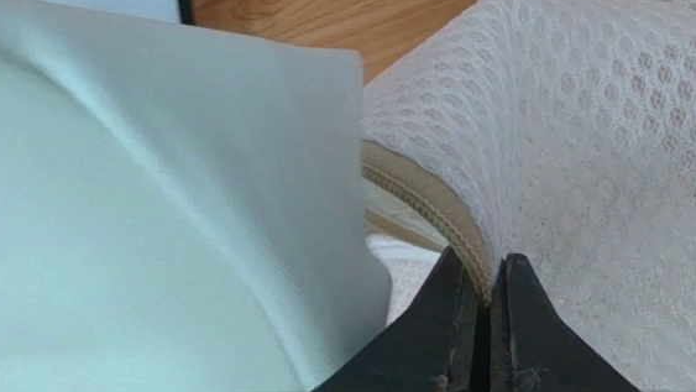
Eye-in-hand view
The range from the camera to the surface at x=610, y=131 is 18 cm.
The camera sees the surface at x=674, y=327 at a depth of 18 cm.
The z-distance from the camera to the surface at x=615, y=230 is 18 cm.
The surface at x=544, y=344 lies at a distance from the surface at x=690, y=194 of about 11 cm.
